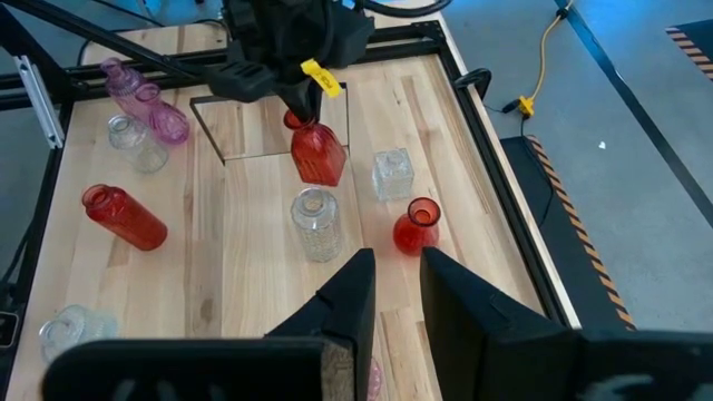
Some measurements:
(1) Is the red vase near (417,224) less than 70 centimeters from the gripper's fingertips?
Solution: Yes.
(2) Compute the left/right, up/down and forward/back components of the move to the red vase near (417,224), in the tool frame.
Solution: 5.9 centimeters right, then 13.8 centimeters down, then 33.2 centimeters forward.
